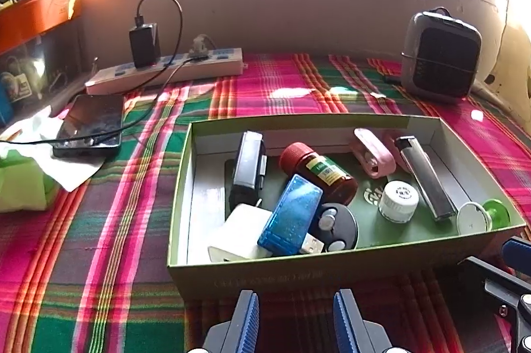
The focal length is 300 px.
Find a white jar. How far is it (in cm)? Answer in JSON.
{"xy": [399, 202], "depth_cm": 20.1}
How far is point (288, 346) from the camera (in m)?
0.15
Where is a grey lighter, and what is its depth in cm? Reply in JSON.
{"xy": [426, 178], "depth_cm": 22.2}
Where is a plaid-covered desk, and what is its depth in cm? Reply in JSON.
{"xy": [65, 279], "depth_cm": 16.3}
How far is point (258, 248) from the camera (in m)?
0.17
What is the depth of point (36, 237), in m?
0.18
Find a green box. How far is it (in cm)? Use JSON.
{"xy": [391, 267], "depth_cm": 17.0}
